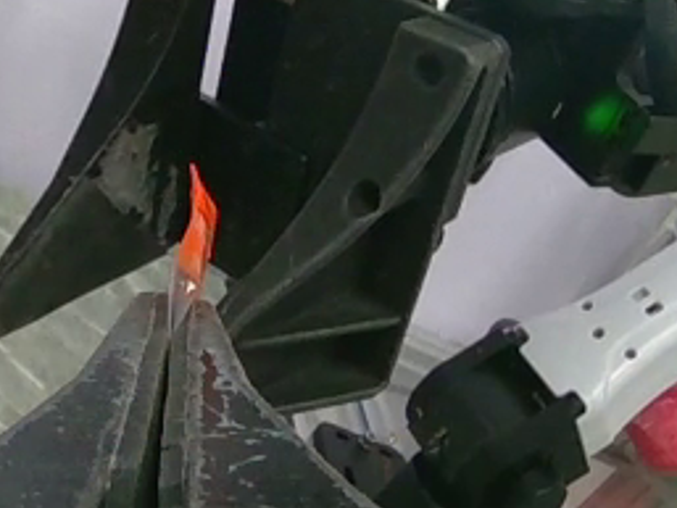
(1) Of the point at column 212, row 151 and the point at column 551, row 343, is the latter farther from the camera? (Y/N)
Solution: Y
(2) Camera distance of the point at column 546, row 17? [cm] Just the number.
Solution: 33.0
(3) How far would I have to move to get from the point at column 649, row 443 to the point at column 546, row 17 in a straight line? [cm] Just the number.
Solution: 65.5
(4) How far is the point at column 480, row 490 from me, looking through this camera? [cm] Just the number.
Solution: 53.1
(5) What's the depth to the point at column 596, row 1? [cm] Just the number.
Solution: 32.5
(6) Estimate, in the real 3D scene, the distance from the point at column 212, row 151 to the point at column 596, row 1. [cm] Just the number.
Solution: 12.8
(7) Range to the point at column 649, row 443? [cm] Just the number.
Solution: 91.1
